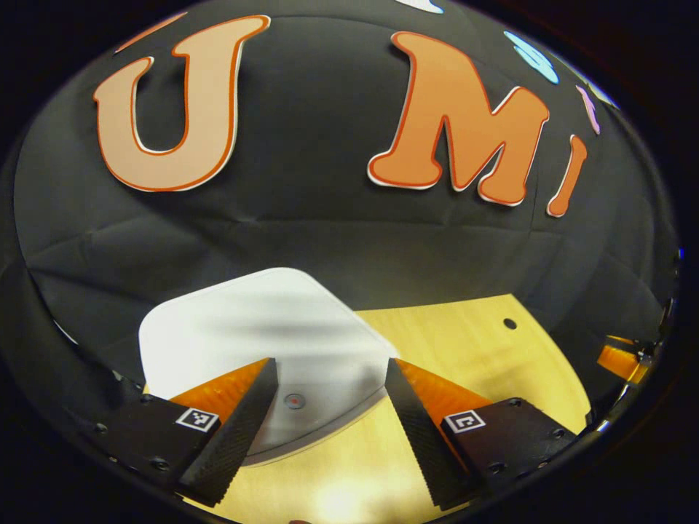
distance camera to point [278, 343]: 0.20 m.
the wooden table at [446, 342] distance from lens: 0.56 m.
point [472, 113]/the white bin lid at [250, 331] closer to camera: The white bin lid at [250, 331].
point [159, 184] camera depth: 0.24 m.
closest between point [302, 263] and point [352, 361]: Point [352, 361].
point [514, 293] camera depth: 0.76 m.
